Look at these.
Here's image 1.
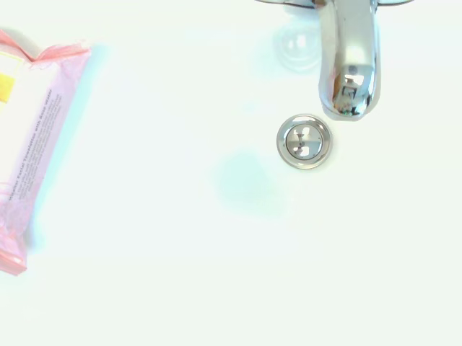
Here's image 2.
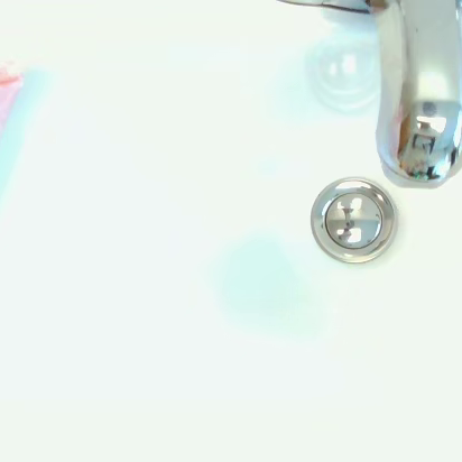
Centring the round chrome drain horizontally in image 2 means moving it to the left.
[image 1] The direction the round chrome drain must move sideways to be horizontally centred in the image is left.
